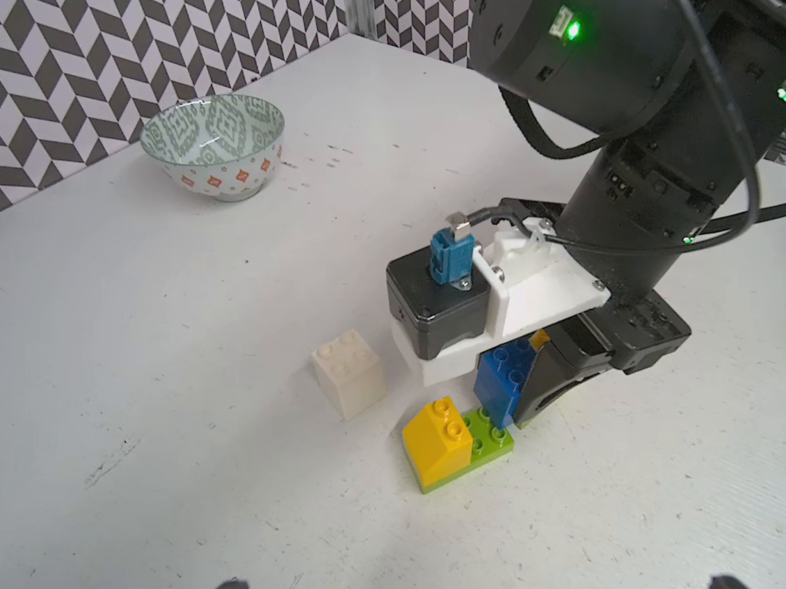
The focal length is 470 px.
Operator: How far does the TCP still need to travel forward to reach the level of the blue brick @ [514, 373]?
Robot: Around 0.164 m
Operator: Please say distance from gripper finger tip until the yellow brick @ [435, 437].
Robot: Around 0.167 m
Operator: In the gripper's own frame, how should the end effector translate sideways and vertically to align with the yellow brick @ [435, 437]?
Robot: Left by 0.008 m / down by 0.085 m
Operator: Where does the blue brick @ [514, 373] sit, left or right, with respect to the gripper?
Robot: Right
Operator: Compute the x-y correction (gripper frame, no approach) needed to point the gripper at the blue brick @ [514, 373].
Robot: Right by 0.037 m / down by 0.058 m
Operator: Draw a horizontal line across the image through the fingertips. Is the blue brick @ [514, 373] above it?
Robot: Yes
